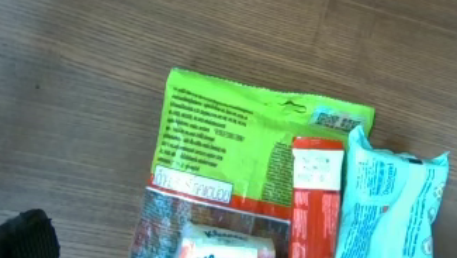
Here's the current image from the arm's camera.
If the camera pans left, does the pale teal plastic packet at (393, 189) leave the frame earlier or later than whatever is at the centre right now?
earlier
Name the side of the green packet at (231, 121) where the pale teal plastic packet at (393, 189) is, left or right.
right
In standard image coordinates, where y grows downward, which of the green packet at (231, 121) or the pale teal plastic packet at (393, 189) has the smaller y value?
the green packet
